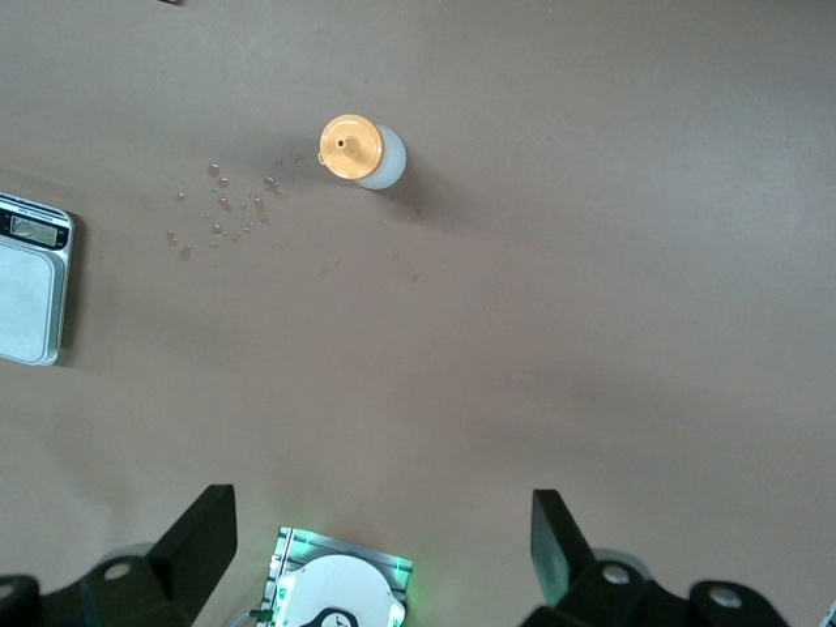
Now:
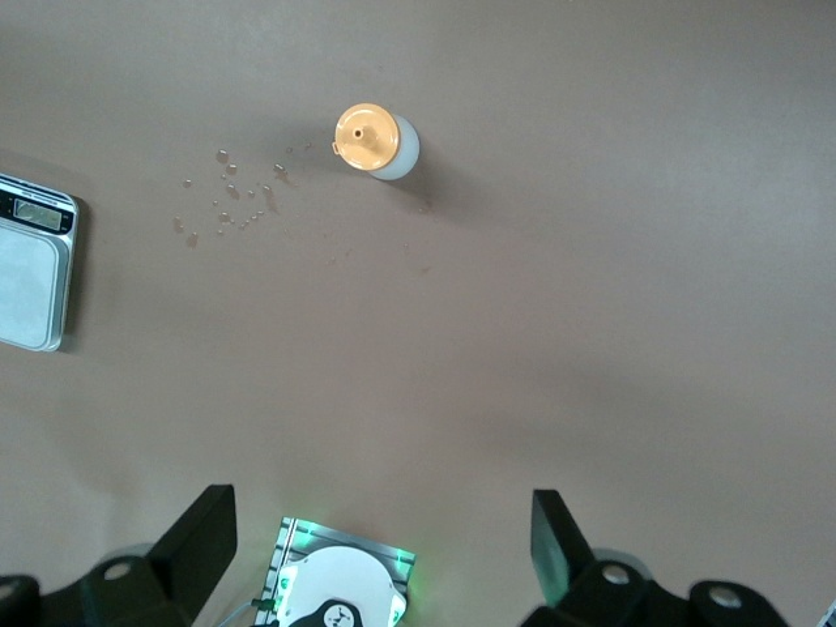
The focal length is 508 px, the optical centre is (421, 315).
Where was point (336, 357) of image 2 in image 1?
[329, 365]
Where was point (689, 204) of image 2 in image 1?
[673, 206]
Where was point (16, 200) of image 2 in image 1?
[12, 217]
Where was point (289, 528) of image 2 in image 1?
[286, 537]
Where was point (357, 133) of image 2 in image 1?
[340, 143]
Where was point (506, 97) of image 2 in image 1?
[490, 105]
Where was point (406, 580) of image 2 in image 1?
[405, 588]
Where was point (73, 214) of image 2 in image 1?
[69, 230]
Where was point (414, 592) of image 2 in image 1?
[413, 600]
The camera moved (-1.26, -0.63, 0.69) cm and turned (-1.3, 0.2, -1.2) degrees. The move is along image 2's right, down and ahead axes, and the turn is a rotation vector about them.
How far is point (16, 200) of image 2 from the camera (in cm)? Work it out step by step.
Same point in image 1: (12, 217)
Lens distortion: small
With the camera's turn undone = (12, 217) rotated by (1.3, -0.2, 1.2) degrees = (9, 196)
Shift in x = 9 − 16 = -7 px, too small to triangulate
Estimated depth ≈ 58.5 cm
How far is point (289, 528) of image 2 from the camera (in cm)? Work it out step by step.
Same point in image 1: (286, 537)
Lens distortion: small
With the camera's turn undone = (286, 537) rotated by (1.3, -0.2, 1.2) degrees = (281, 521)
Shift in x = 281 − 289 = -8 px, too small to triangulate
Estimated depth ≈ 71.4 cm
